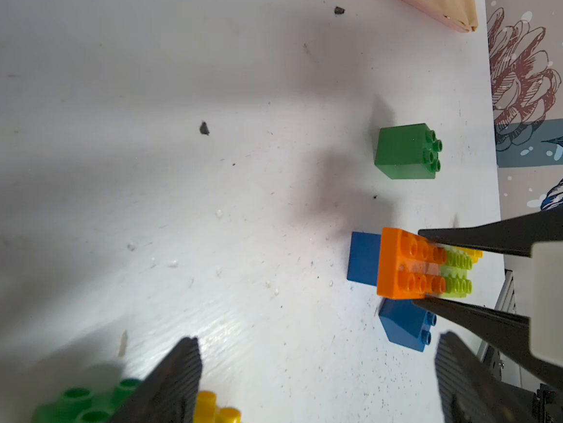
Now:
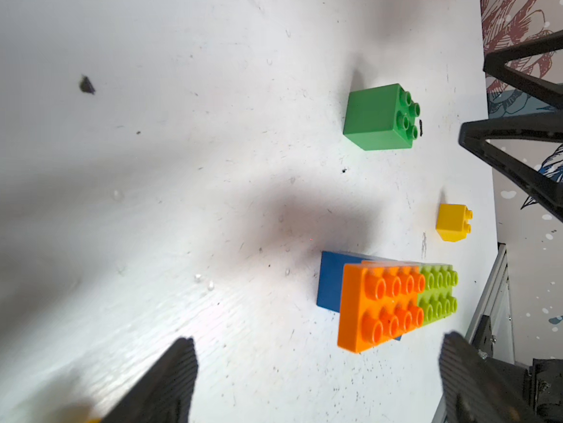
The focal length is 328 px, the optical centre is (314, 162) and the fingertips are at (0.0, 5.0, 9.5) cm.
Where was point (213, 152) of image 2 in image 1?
[281, 180]
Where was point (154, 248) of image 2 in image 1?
[240, 257]
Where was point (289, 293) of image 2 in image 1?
[332, 302]
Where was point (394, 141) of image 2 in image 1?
[419, 173]
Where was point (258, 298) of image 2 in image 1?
[309, 304]
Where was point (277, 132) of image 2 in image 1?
[326, 163]
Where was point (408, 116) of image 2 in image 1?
[432, 152]
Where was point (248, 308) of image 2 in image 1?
[302, 313]
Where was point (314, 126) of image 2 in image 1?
[353, 158]
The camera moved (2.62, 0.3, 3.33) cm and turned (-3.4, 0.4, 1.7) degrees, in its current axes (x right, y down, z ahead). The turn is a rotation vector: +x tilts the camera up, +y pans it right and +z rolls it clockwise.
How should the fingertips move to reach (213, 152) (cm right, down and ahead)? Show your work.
Match in image 1: (281, 180)
Lens distortion: small
Without the rotation = (281, 180) rotated by (3.4, -0.4, -1.7) degrees = (279, 162)
Shift in x = 279 - 213 = 66 px
Pixels from centre = 279 - 314 = -35 px
Depth = (focal length × move right - pixels from centre × move ahead) / shift = (328 × 2.62 - (-35) × 3.33) / 66 = (859.36 - (-116.55)) / 66 = 975.91 / 66 = 14.8 cm
Right of the camera = (x - centre x) × depth / focal length = (213 - 314) × 14.8 / 328 = -4.6 cm
Down from the camera = (y - centre y) × depth / focal length = (152 - 162) × 14.8 / 328 = -0.5 cm
Offset = (right, down, depth) - fingertips = (-4.6, -0.5, 14.8) - (0.0, 5.0, 9.5) = (-4.6, -5.5, 5.3) cm
Between the fingers? no
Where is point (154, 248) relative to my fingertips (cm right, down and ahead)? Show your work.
Match in image 1: (240, 257)
Lens distortion: small
Without the rotation = (240, 257) rotated by (3.4, -0.4, -1.7) degrees = (241, 239)
Shift in x = 241 - 154 = 87 px
Pixels from centre = 241 - 314 = -73 px
Depth = (focal length × move right - pixels from centre × move ahead) / shift = (328 × 2.62 - (-73) × 3.33) / 87 = (859.36 - (-243.09)) / 87 = 1102.45 / 87 = 12.7 cm
Right of the camera ≈ -6.2 cm
Down from the camera ≈ 3.1 cm
Offset = (right, down, depth) - fingertips = (-6.2, 3.1, 12.7) - (0.0, 5.0, 9.5) = (-6.2, -1.9, 3.2) cm
Between the fingers? no
